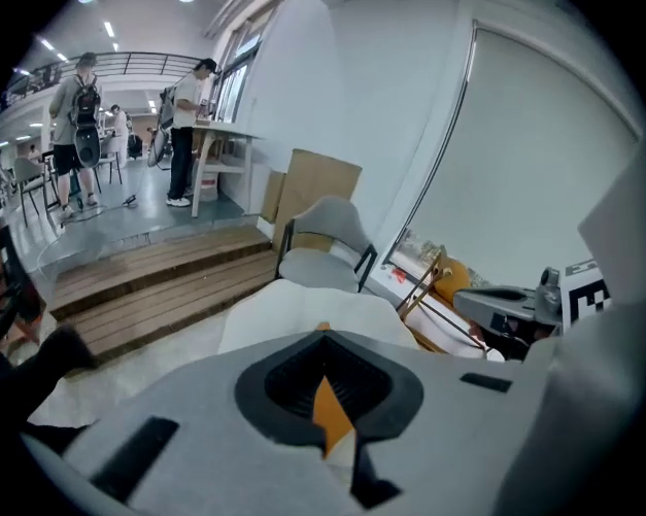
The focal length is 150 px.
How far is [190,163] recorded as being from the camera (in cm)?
118.4

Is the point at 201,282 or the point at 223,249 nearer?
the point at 201,282

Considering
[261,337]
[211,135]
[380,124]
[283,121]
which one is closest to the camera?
[261,337]

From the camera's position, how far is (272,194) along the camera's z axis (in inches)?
52.72

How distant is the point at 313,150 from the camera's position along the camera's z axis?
3.331 ft

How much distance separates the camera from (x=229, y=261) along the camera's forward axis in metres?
1.100

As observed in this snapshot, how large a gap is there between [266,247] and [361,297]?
3.225ft

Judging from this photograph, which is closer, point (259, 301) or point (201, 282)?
point (259, 301)

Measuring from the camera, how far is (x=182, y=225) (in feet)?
3.173

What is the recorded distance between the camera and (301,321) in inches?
27.91

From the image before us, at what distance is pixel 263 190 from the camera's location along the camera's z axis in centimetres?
137.7

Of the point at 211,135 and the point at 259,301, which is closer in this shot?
the point at 259,301

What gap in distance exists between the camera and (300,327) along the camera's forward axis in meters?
0.705

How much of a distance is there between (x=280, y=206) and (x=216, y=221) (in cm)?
57.9

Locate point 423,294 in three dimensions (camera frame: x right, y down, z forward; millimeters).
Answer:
(415, 149, 567)

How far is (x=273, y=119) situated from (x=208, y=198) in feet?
3.516

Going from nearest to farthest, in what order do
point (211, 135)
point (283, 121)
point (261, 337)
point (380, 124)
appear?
point (261, 337) < point (380, 124) < point (211, 135) < point (283, 121)

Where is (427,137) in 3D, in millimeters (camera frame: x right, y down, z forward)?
(533, -617, 585)

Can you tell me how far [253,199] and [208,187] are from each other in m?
0.595

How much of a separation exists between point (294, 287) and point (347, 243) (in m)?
0.478

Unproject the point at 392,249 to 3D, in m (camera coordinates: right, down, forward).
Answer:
(0.515, -0.061, 1.102)

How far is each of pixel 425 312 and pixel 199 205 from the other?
2.129 meters

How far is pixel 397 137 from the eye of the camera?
2.230 feet
